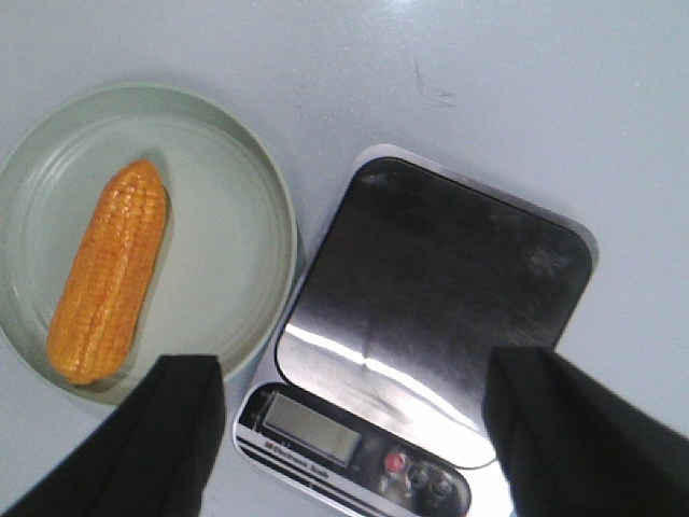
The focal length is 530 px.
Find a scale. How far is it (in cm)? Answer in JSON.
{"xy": [436, 269], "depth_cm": 28.6}
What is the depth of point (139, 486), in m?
0.075
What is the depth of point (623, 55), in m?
0.316
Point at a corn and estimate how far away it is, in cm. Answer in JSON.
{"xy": [99, 307], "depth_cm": 30.0}
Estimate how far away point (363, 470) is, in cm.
30.3
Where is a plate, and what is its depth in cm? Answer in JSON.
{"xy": [226, 264], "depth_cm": 33.1}
